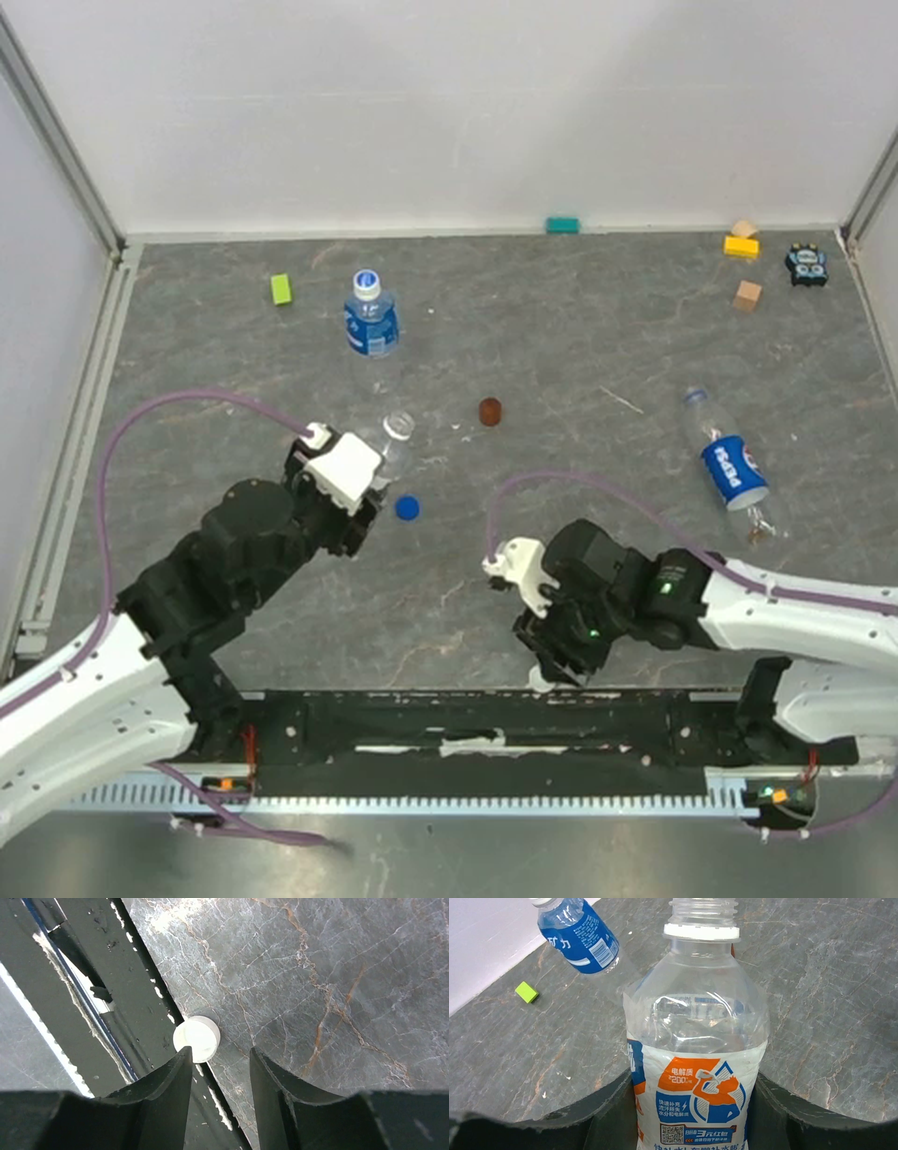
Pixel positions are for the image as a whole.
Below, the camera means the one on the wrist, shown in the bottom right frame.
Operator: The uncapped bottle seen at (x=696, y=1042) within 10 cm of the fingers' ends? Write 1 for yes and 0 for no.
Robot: 1
